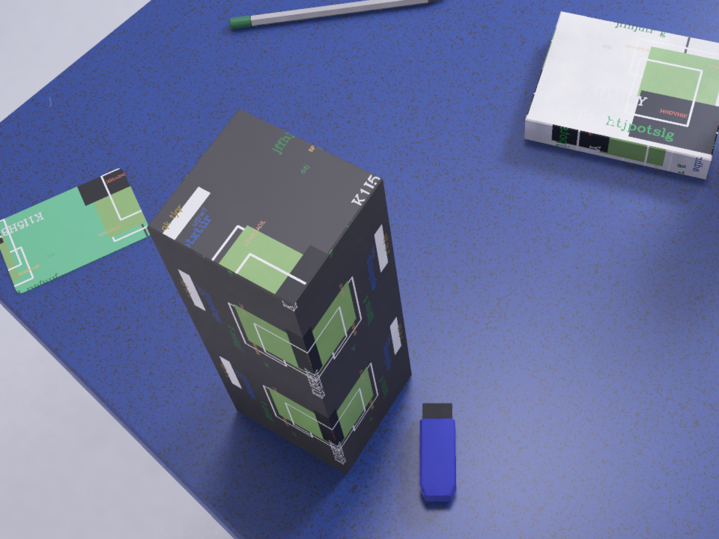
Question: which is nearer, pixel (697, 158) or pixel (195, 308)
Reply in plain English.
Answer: Pixel (195, 308) is nearer.

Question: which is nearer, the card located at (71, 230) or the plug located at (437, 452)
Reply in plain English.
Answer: The plug is nearer.

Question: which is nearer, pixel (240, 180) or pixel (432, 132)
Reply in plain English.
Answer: Pixel (240, 180) is nearer.

